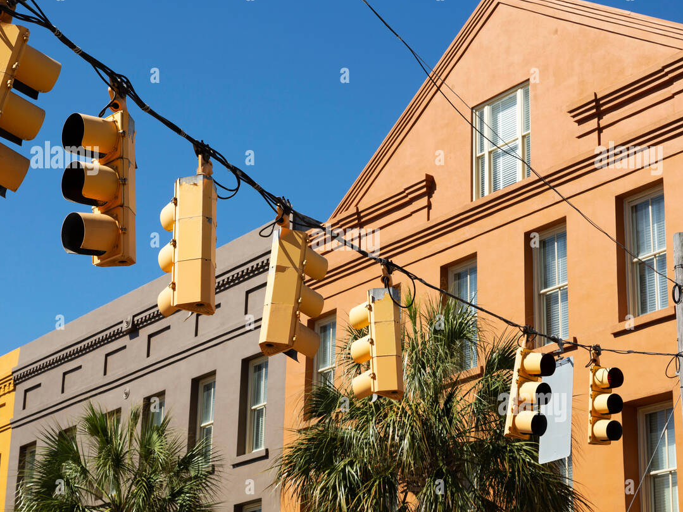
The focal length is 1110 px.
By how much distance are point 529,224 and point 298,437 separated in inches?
252

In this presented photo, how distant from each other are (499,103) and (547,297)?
4.29 metres

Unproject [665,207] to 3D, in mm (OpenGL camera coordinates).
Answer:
(5205, 783, -17742)

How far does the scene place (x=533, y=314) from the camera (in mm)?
19648

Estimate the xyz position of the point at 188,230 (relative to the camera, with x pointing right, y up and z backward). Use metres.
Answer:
(-1.18, 0.20, -8.53)

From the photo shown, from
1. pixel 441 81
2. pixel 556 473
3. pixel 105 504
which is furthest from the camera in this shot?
pixel 441 81

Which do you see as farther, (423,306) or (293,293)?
(423,306)

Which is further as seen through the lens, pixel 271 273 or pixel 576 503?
pixel 576 503

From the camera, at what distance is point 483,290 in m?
20.6

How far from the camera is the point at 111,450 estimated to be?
19.5 m

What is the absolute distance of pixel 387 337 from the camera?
34.1 feet

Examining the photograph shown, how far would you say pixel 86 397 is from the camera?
31556 millimetres

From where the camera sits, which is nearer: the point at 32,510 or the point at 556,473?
the point at 556,473

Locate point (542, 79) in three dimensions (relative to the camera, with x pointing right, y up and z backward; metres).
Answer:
(3.76, 3.31, -20.75)

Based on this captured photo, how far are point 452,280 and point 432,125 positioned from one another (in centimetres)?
343

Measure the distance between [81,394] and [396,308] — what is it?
2290 cm

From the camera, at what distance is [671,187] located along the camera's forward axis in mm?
17715

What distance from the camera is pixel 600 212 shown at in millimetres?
18792

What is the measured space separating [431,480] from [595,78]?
847cm

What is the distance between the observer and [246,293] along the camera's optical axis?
26296mm

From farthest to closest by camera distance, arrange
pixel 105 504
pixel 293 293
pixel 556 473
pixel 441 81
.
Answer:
pixel 441 81, pixel 105 504, pixel 556 473, pixel 293 293

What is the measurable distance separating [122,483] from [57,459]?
1429 mm

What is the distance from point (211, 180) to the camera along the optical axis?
8856 millimetres
